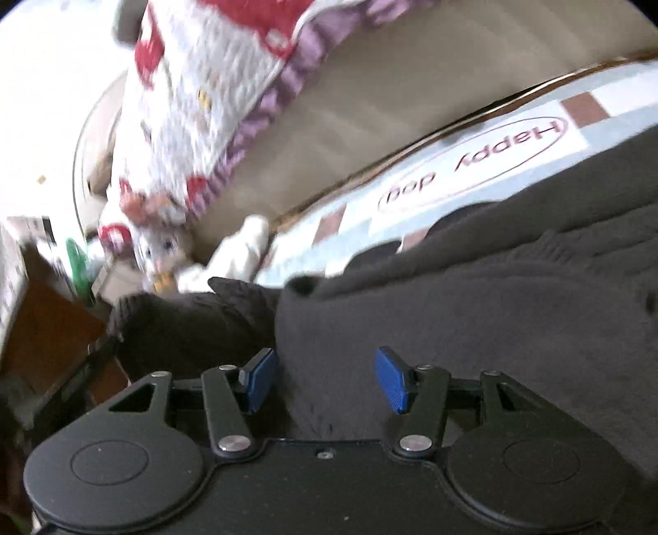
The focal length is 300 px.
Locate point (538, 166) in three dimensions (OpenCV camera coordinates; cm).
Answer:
(19.9, -10.5, 21.3)

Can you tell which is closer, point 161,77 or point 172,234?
point 161,77

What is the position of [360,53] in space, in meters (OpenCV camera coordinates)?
(0.051, -0.309, 0.328)

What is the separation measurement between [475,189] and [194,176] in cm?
64.8

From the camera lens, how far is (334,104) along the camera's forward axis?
0.421 metres

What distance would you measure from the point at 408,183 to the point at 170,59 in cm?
49.0

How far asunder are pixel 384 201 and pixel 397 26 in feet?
0.815

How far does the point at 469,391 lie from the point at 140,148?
35.69 inches

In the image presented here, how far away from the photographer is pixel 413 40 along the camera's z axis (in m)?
0.286

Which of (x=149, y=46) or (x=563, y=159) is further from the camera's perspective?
(x=149, y=46)

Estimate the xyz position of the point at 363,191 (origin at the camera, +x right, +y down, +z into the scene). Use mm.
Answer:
(66, -142, 470)

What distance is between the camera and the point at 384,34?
0.958ft

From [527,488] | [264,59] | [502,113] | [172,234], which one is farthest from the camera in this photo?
[172,234]

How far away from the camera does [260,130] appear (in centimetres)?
48.8

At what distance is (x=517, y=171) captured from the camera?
0.767 ft

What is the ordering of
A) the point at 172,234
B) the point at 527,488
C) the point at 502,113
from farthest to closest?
the point at 172,234 → the point at 502,113 → the point at 527,488

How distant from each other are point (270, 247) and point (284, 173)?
17.4cm

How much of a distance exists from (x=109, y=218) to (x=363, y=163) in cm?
107.8

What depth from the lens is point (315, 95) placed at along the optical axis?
0.416m

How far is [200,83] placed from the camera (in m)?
0.427

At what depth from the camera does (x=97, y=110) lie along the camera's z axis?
3.761 feet

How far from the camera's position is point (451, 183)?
30.7cm
